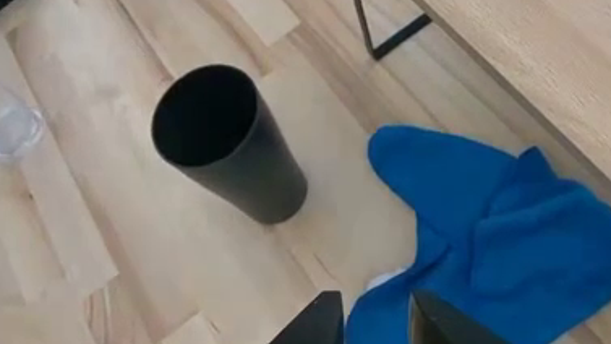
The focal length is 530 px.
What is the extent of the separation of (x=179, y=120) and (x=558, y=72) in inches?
9.30

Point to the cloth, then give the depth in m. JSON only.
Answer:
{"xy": [499, 250], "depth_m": 0.361}

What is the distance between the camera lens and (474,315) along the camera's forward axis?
1.175 feet

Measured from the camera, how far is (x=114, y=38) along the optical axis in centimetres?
60.4

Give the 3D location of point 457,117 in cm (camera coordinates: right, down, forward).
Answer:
(12.7, -4.5, 43.7)

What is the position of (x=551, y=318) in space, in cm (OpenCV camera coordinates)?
(16.9, 10.0, 34.3)

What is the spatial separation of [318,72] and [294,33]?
56 mm

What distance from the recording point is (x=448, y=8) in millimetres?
303

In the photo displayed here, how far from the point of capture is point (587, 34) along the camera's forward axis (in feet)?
0.89

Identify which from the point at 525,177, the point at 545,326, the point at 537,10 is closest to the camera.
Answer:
the point at 537,10

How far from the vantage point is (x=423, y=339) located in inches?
3.76

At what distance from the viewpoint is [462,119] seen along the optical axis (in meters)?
0.43

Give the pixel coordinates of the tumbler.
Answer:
(229,140)

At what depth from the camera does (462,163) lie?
0.41m

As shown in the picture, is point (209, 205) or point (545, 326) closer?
point (545, 326)

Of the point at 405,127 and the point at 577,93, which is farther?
the point at 405,127

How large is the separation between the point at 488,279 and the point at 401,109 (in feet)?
0.55

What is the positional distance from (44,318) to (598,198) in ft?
1.53

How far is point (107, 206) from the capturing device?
0.51m
